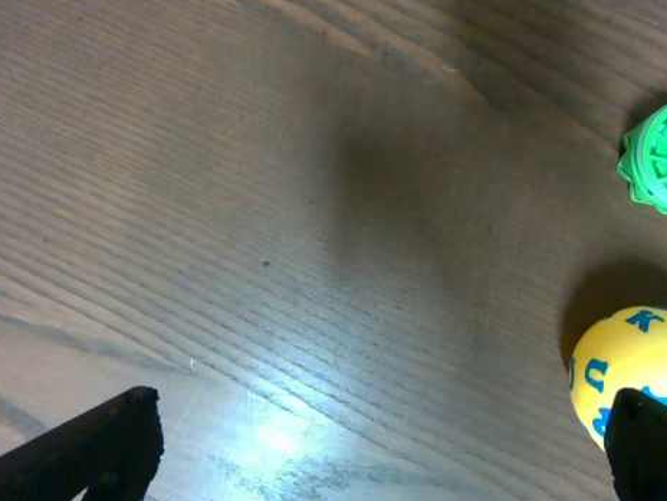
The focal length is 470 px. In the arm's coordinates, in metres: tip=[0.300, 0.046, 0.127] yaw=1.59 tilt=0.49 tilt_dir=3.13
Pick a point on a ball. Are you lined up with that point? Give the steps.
Ball: at (647, 350)
Where the gripper would land: (369, 326)
Offset right in the image ≈ 0.106 m
Offset up in the image ≈ -0.001 m
Image right, in the arm's axes = (cos(yaw), sin(yaw)) = (cos(1.59), sin(1.59)) = (-0.019, 1.000)
Image up, in the arm's axes = (-sin(yaw), cos(yaw)) = (-1.000, -0.019)
Move = offset right × image right + offset up × image up = 0.106 × (-0.019, 1.000) + (-0.001) × (-1.000, -0.019) = (-0.001, 0.106) m
Target = tip + move = (0.300, 0.046) + (-0.001, 0.106) = (0.299, 0.152) m
Length of the move = √((-0.001)² + 0.106²) = 0.106 m
Lined up (within 0.02 m)? 0.106 ≥ 0.02, so no
